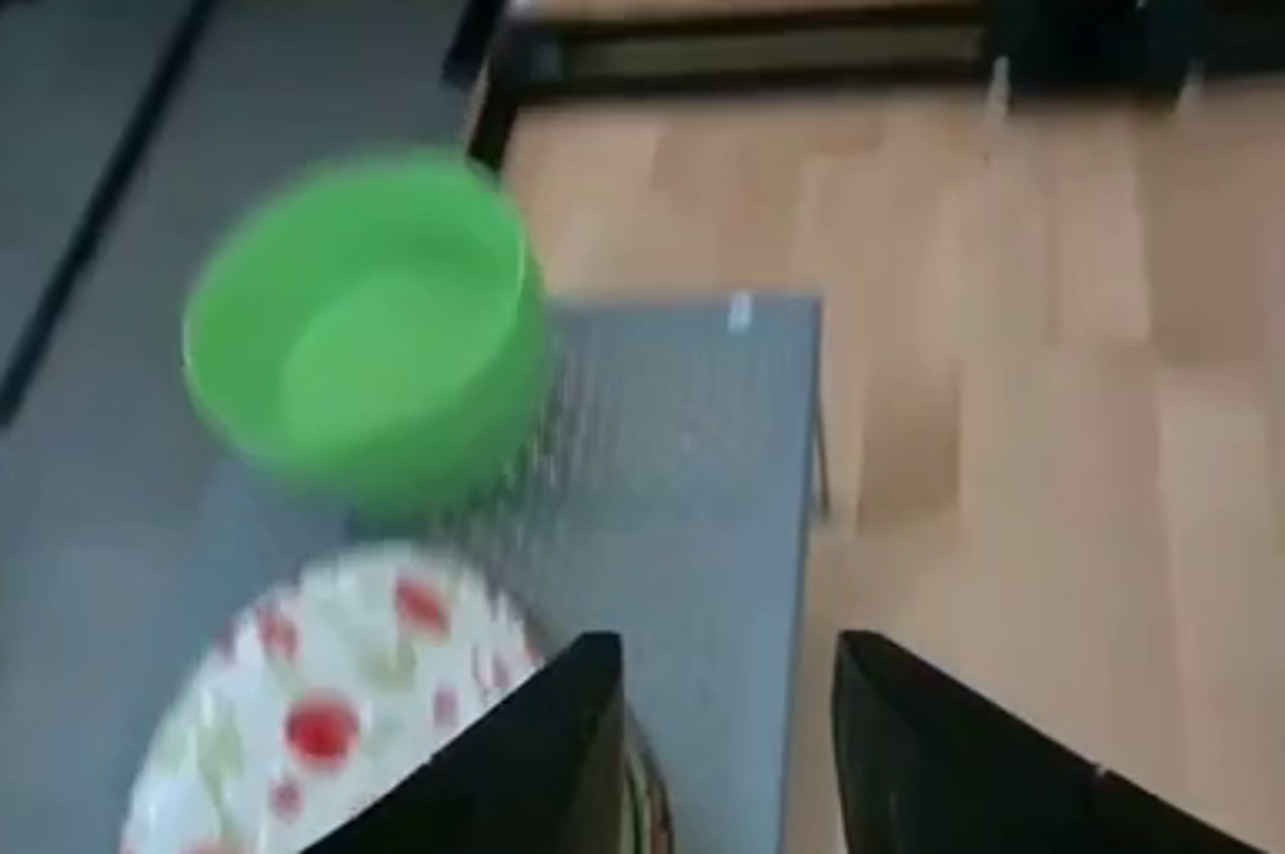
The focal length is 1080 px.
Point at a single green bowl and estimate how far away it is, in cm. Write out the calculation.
Pixel: (365, 328)
Endpoints: (181, 328), (545, 328)
Size in the image = 545 - 181 = 364 px
Real size: about 12.7 cm
Depth = focal length * real size / size in the image = 1080 * 12.7 / 364 = 37.7 cm
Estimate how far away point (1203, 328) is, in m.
0.551
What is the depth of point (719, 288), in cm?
62.8
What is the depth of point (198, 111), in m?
2.234
